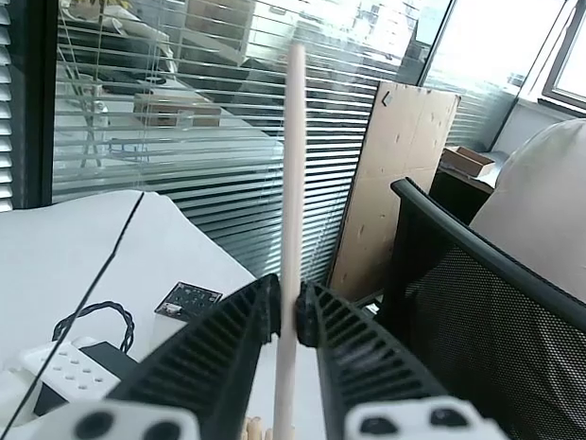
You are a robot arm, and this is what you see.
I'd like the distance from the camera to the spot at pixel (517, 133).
68.7 in.
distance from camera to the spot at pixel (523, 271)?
18.1 in.
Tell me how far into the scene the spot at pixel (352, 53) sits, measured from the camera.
36.8 in.
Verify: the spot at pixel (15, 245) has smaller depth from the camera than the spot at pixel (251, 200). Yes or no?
Yes.
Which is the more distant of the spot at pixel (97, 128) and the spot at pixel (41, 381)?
The spot at pixel (97, 128).
